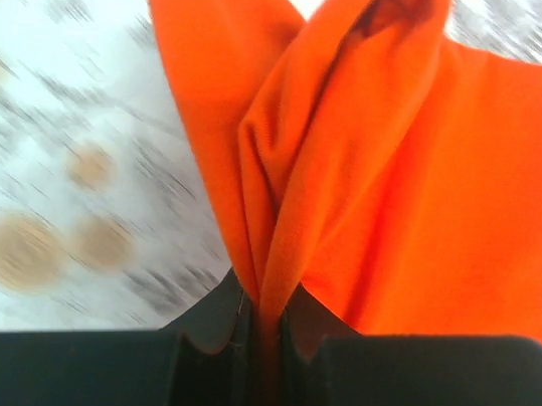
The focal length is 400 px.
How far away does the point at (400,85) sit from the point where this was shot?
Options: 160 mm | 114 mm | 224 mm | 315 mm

160 mm

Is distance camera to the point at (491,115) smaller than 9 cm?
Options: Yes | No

No

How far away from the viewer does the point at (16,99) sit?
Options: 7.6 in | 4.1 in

7.6 in

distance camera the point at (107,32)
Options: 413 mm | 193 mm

193 mm

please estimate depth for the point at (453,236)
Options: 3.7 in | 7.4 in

7.4 in

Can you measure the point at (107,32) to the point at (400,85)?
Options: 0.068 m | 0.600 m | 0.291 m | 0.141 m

0.141 m

